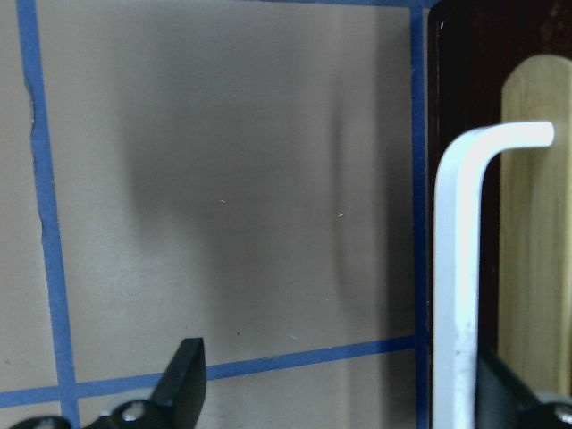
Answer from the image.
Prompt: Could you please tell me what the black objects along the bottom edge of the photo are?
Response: Gripper fingers

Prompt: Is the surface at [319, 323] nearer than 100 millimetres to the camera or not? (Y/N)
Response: N

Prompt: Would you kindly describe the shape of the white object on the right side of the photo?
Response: It is a long, narrow bar that curves over to the right at the top, like a hook.

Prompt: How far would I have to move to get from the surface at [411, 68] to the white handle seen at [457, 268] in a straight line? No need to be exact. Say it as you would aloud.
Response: one hundred ninety-four millimetres

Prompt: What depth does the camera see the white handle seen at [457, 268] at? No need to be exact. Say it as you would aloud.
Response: one hundred thirty-five millimetres

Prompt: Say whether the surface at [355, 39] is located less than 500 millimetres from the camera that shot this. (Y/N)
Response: Y

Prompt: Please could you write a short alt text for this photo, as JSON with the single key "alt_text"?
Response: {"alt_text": "A curved white piece in front of a dark brown and light tan object, beside a beige surface marked with blue lines."}

